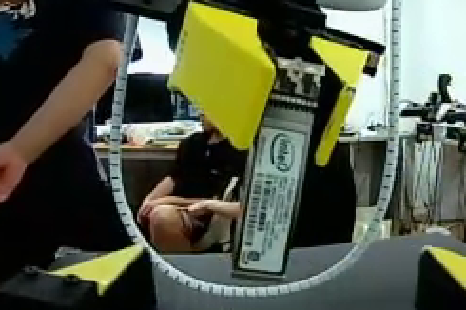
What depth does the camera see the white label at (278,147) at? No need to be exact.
9 cm.
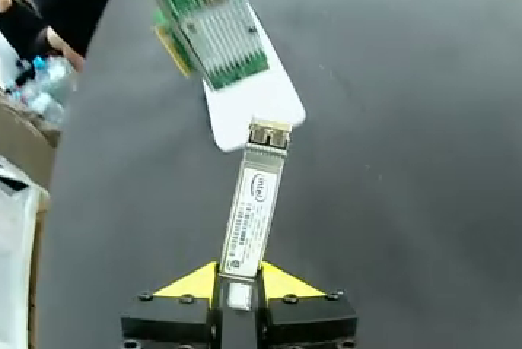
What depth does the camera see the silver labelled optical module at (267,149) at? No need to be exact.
10 cm.
